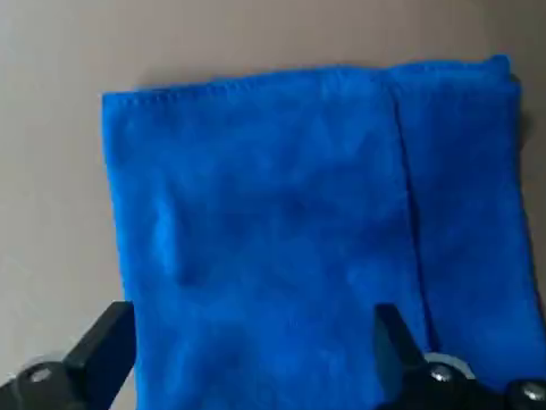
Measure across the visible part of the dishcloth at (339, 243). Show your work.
Real size ≈ 16.9 cm
Edges: (119, 270), (525, 222)
Apparent size = √((525 - 119)² + (270 - 222)²) = 409 px
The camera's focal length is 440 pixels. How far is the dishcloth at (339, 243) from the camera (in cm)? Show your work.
Distance from the camera = focal length × real size / apparent size = 440 × 16.9 / 409 = 18.2 cm
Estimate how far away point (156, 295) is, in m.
0.17
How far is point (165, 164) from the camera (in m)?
0.18
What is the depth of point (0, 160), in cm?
17.9
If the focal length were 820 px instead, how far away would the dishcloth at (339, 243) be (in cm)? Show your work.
Distance from the camera = focal length × real size / apparent size = 820 × 16.9 / 409 = 33.9 cm
